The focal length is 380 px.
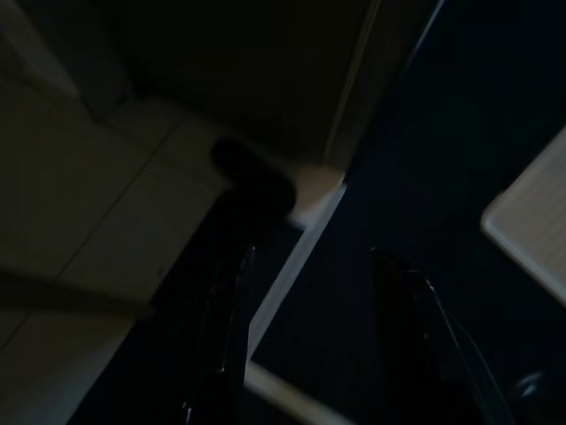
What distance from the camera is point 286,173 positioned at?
2.652ft

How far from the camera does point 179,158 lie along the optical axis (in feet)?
2.717

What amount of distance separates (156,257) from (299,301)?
0.957ft

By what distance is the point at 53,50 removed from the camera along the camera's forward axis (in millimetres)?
685

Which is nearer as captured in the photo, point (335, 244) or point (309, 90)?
point (309, 90)

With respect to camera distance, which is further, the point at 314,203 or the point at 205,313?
the point at 314,203

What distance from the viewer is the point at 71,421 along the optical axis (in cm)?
63.4

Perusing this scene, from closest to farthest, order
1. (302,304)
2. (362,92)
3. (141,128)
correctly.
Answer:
(362,92), (302,304), (141,128)

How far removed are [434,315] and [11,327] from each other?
83.6 centimetres

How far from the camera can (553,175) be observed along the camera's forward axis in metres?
0.282

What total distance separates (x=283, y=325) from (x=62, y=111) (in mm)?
698

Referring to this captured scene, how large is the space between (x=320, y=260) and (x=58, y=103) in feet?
2.305

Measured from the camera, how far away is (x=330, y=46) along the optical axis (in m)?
0.506

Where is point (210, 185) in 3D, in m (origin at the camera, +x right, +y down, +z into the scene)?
(-0.155, -0.058, 0.801)

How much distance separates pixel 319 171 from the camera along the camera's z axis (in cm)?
81.1

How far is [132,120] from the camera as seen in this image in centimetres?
86.4

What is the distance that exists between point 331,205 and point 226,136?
0.917ft

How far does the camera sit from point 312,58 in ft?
1.769

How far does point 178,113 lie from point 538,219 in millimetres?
765

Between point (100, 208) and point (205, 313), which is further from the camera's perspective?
point (100, 208)

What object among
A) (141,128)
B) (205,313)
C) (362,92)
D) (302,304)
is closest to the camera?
(205,313)

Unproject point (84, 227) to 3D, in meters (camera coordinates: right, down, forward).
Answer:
(-0.406, 0.030, 0.764)

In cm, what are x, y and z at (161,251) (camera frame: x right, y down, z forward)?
(-24.1, 7.6, 74.3)
